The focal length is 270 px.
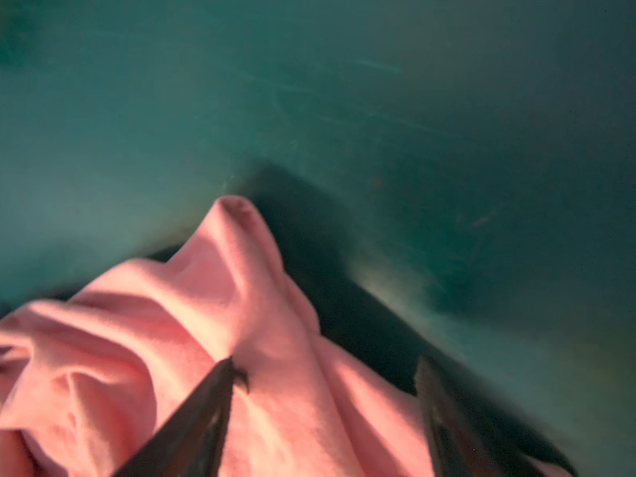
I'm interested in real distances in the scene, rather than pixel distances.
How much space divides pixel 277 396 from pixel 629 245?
130 mm

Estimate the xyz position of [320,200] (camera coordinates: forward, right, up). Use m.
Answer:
(0.118, 0.001, 0.016)

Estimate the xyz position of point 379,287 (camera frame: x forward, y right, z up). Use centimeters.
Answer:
(11.8, 2.7, -2.0)

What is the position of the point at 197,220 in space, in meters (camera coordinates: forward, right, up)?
(0.140, -0.063, 0.009)

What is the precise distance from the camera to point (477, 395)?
11.5 centimetres

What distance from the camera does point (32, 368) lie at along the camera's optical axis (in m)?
0.159

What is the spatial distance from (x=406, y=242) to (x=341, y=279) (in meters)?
0.033

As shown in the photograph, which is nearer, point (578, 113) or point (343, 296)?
point (578, 113)

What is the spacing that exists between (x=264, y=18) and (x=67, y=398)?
0.224 m

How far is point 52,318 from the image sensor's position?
0.168 metres

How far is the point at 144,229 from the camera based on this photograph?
0.153 metres

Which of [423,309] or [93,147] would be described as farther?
[93,147]

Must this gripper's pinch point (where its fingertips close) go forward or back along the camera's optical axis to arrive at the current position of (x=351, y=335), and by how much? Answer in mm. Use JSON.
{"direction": "forward", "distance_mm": 31}

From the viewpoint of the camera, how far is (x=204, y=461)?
0.262ft

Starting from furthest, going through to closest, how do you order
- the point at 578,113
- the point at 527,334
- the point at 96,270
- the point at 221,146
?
the point at 96,270
the point at 221,146
the point at 527,334
the point at 578,113

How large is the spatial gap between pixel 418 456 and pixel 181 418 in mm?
88

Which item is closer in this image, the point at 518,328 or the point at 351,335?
the point at 518,328

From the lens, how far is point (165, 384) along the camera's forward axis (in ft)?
0.444

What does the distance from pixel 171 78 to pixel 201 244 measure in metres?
0.077

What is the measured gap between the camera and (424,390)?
9.1 cm

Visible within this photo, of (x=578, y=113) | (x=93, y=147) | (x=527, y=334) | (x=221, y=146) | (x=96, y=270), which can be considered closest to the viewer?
(x=578, y=113)

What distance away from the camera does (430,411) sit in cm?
8.6

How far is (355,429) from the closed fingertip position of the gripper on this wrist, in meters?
0.035

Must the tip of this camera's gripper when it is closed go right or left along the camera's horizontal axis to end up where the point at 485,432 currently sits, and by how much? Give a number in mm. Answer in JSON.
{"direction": "right", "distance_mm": 39}

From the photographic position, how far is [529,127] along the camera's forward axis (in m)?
0.089

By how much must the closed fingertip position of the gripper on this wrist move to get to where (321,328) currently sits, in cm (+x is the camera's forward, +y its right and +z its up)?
(3.5, 0.2, 0.5)

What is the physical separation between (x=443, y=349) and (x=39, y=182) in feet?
0.823
